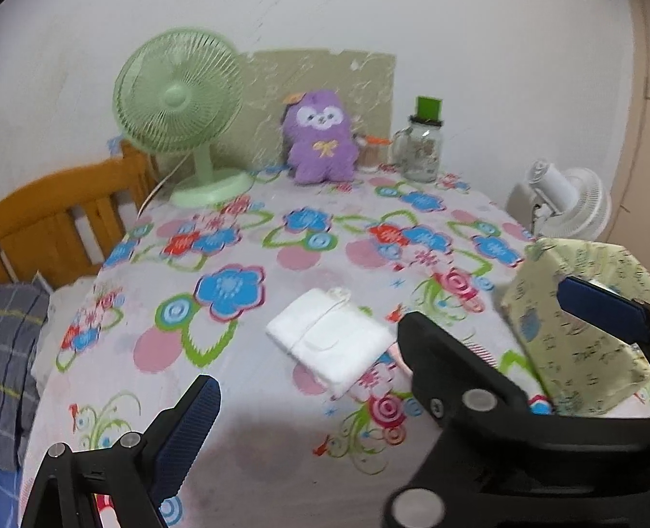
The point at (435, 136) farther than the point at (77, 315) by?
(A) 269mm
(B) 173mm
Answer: (A)
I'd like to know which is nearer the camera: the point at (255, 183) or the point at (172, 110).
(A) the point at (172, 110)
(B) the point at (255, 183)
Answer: (A)
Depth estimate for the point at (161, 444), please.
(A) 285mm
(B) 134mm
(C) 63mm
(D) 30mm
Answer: (C)
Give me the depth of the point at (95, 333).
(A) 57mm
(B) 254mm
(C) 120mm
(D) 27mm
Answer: (B)
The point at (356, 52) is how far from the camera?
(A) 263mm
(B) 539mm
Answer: (B)
